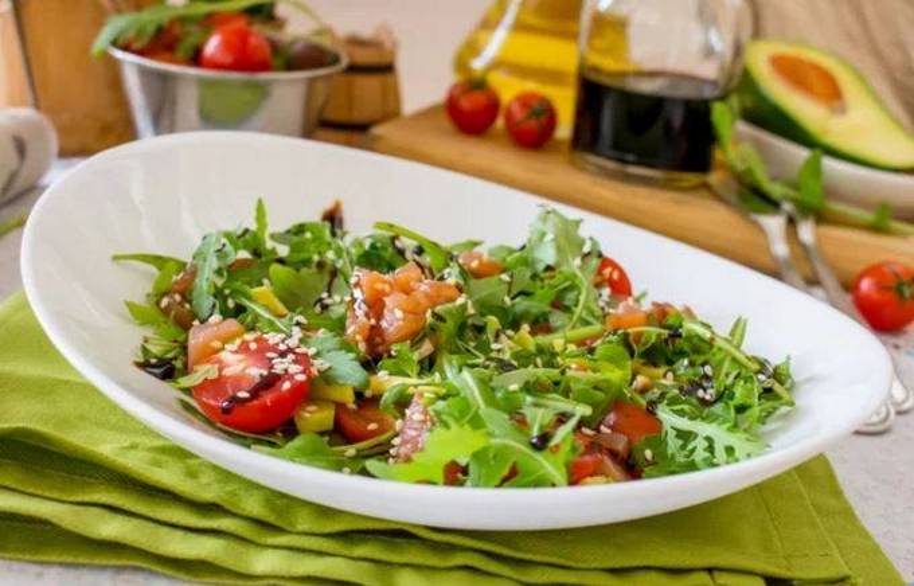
Jaw opening for the cherry tomato half at (254, 386)?
Answer: Maybe 0.035 m.
Along the viewing direction, how far away is the metal bucket?
Answer: About 0.810 m.
